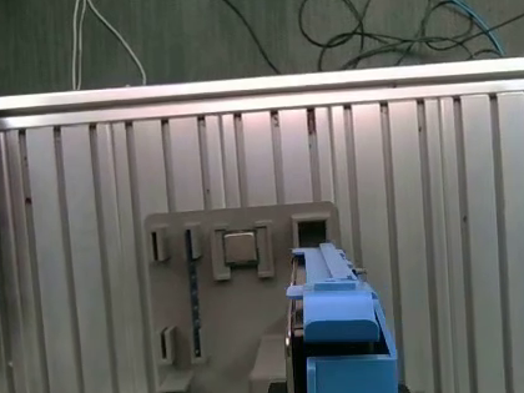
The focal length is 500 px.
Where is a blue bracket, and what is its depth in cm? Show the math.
Location: (351, 389)
Opposite edges: (306, 363), (396, 352)
Apparent size = √((396 − 306)² + (363 − 352)²) = 91 px
True size ≈ 2.1 cm
Depth = focal length × true size / apparent size = 500 × 2.1 / 91 = 11.5 cm
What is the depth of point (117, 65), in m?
1.371
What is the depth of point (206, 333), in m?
0.541
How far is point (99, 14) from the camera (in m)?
1.367
